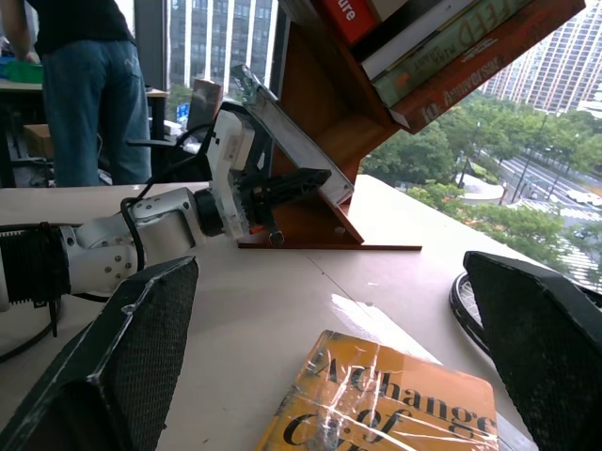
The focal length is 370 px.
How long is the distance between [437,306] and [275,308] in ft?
0.61

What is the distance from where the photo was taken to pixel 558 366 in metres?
0.07

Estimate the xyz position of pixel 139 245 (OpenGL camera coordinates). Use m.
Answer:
(-0.128, -0.017, -0.303)

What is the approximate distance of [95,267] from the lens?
29.5 centimetres

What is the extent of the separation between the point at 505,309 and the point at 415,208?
0.64 m

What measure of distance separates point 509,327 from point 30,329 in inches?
14.91

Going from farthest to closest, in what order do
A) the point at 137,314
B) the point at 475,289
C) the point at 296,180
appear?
the point at 296,180, the point at 475,289, the point at 137,314

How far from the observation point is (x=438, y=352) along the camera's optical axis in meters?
0.35

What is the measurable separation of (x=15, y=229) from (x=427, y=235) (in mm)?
528

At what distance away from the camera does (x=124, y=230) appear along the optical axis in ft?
1.02

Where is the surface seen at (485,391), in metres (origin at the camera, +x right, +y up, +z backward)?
(0.143, -0.125, -0.277)

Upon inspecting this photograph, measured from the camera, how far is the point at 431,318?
0.40 metres

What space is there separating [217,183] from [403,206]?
467mm

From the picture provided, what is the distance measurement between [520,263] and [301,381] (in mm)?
227

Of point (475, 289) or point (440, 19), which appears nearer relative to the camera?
point (475, 289)

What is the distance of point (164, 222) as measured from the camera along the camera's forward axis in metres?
0.32

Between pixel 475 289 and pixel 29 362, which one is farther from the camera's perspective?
pixel 29 362

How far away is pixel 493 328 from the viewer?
8.7 centimetres

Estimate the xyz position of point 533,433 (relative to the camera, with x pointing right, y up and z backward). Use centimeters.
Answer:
(4.6, -4.1, -7.2)

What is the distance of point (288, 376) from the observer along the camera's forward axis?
0.30m

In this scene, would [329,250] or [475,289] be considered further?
[329,250]

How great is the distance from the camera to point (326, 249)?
20.59 inches

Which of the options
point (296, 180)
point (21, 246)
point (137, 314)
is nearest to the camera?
point (137, 314)
